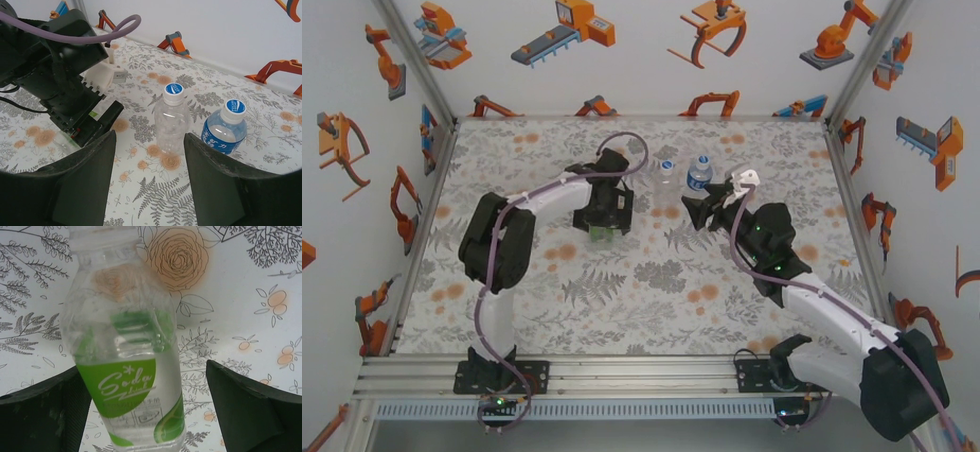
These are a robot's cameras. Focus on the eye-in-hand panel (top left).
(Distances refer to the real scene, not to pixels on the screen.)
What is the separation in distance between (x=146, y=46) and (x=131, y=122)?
1.119ft

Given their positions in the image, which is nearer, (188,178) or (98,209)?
(98,209)

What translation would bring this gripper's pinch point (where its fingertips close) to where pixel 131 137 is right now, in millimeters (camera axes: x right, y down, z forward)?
(-43, 37, 267)

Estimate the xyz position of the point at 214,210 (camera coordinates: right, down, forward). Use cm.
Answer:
(2.7, 4.1, 7.8)

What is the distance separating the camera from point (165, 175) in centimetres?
35.6

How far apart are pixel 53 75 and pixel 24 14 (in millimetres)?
610

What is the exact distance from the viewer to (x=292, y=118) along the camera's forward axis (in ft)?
1.41

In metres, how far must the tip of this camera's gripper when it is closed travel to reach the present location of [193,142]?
0.04

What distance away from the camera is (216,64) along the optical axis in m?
0.60

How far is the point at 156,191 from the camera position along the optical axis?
33.7 cm

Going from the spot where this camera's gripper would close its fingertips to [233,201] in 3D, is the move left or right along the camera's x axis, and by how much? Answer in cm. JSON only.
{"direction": "right", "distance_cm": 2.9}

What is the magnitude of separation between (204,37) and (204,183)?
1.843 ft

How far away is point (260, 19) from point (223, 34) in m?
0.10

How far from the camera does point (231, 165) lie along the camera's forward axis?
80 millimetres

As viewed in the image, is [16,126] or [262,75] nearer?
[16,126]

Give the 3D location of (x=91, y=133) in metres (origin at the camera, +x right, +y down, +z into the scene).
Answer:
(-0.100, 0.035, 0.306)

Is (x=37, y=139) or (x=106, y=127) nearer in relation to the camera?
(x=106, y=127)

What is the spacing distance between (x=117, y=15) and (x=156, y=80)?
36.8cm

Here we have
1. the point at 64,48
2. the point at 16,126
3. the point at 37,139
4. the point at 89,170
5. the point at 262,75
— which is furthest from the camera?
the point at 262,75

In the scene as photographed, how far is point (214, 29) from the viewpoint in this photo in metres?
0.53

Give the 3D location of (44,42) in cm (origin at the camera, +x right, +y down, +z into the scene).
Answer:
(-12.3, -8.0, 21.2)

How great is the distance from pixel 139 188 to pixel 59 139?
0.707ft

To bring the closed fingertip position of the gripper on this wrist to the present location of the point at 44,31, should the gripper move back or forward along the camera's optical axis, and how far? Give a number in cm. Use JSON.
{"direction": "forward", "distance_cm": 4.8}

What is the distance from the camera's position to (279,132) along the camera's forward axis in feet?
1.34

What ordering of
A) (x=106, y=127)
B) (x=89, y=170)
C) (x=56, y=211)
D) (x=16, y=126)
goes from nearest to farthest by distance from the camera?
1. (x=56, y=211)
2. (x=89, y=170)
3. (x=106, y=127)
4. (x=16, y=126)

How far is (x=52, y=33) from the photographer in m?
0.20

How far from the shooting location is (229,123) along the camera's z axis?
0.26 meters
